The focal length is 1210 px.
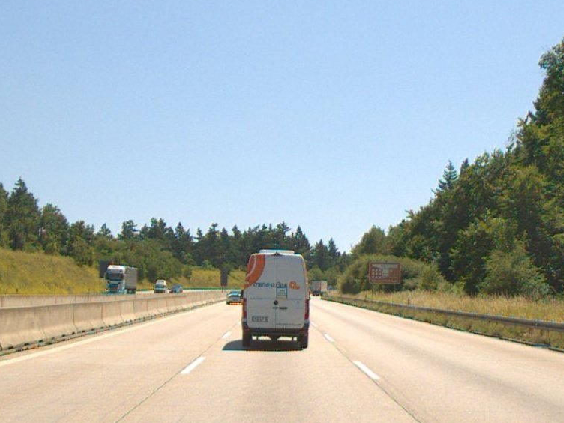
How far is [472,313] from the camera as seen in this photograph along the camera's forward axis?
190 feet

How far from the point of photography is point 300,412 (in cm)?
1600

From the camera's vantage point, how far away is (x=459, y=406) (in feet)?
57.2

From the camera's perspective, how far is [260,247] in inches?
1456

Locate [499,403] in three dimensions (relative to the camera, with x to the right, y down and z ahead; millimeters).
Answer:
(3286, 2764, 18166)

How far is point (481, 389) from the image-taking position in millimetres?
20896

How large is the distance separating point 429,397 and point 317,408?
9.32ft

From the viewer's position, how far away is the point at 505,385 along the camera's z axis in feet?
71.8

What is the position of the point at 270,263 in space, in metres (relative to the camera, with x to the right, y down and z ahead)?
(-0.32, 1.36, 33.19)

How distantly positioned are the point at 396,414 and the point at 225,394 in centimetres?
359

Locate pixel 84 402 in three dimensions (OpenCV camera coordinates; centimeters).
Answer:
(-277, 255, 1684)

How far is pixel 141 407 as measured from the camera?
53.6ft

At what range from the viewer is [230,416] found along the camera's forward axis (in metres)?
15.3

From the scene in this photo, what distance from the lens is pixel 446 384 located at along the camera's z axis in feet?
71.5
